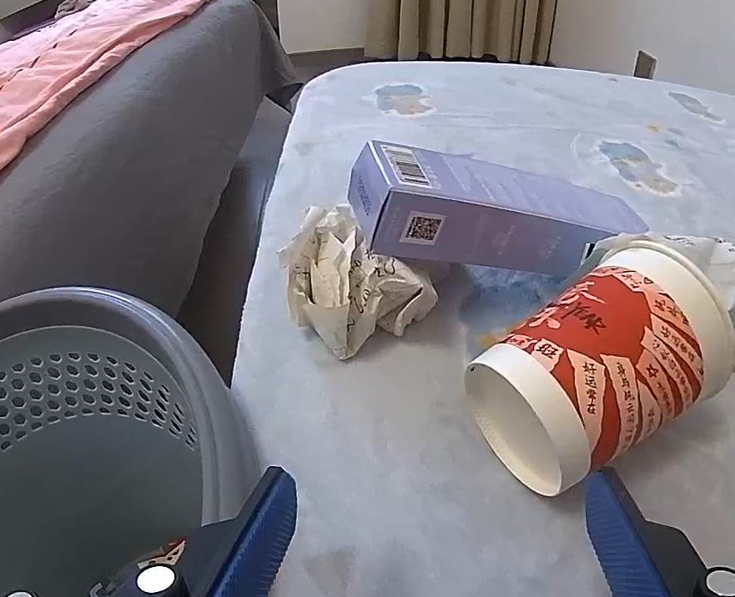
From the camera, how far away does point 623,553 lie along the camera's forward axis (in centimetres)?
8.0

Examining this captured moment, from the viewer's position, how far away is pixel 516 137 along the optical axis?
38.4cm

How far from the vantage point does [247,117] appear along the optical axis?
0.970 metres

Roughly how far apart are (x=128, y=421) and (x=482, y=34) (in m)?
1.946

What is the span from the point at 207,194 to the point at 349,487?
2.159ft

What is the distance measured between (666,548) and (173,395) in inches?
8.52

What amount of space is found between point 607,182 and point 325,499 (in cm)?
29.0

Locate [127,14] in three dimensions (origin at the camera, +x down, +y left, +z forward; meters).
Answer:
(-0.468, 0.403, 0.679)

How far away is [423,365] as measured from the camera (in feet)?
0.713

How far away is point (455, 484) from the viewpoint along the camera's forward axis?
6.85 inches

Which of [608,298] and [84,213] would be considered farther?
[84,213]

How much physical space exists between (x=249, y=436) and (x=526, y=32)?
198.6 cm

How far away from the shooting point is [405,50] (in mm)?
1794

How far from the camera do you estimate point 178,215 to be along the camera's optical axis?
635 millimetres

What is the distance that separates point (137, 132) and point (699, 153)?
58.2cm

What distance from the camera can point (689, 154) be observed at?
379 mm

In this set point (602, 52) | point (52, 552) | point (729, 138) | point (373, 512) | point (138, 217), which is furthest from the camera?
point (602, 52)

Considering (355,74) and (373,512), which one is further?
(355,74)

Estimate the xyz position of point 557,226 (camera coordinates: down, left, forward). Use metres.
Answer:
(-0.033, -0.082, 0.213)

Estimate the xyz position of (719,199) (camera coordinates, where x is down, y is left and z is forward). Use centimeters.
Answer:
(-8.5, -26.4, 32.1)

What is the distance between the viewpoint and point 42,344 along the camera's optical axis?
252mm

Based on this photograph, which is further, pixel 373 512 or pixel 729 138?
pixel 729 138

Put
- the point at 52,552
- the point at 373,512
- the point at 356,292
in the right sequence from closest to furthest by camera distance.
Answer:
the point at 373,512, the point at 356,292, the point at 52,552
